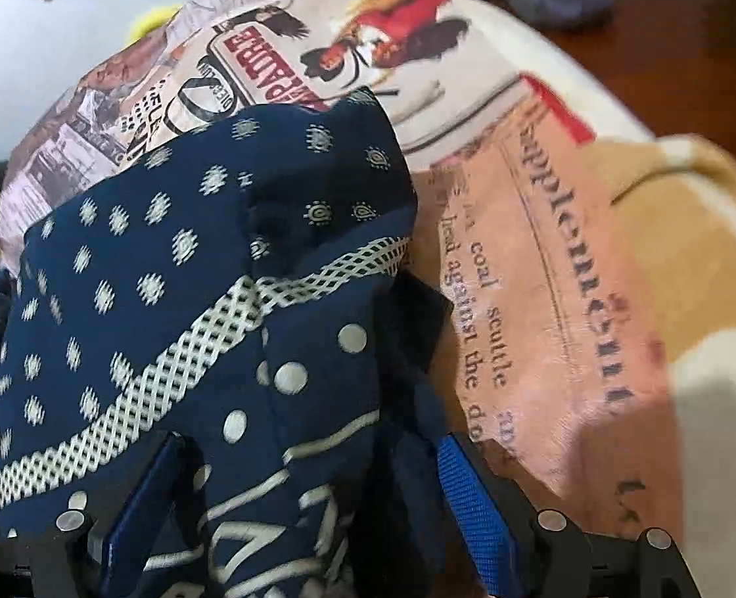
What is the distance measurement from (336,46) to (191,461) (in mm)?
373

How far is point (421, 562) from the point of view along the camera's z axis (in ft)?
0.34

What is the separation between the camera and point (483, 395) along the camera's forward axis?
5.40 inches

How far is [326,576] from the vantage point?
0.08 metres

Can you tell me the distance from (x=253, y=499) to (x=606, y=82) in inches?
43.98

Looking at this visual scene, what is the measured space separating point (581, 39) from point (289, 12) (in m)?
0.96

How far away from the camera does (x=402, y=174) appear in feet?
0.53

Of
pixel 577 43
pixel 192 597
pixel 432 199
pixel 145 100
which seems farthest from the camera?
pixel 577 43

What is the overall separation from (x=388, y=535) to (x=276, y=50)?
42.1 centimetres

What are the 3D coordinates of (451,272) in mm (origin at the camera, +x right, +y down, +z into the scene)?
(34, -11, 164)

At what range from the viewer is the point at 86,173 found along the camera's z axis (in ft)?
1.52

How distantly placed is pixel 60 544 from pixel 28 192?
67.1cm

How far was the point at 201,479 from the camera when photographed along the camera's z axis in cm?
9.7

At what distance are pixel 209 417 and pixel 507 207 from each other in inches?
5.52

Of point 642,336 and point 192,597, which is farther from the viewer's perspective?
point 642,336

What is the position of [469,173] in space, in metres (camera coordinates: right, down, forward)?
(0.051, -0.062, 0.190)

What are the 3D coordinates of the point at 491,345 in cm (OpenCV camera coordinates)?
(4.5, 1.6, 14.3)

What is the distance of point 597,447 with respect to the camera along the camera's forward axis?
106mm

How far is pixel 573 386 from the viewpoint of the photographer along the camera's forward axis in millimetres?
119

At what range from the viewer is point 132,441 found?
0.10 m

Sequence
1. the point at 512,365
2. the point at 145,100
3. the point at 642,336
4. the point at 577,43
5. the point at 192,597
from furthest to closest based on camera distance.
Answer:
the point at 577,43, the point at 145,100, the point at 512,365, the point at 642,336, the point at 192,597

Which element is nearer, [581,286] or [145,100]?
[581,286]

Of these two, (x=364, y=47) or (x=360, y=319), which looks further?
(x=364, y=47)
